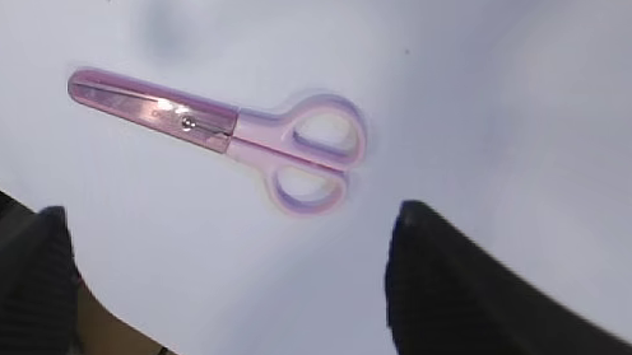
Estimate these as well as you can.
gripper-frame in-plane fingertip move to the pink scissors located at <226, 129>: Right 2 millimetres; down 45 millimetres.
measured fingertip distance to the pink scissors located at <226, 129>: 132 millimetres.
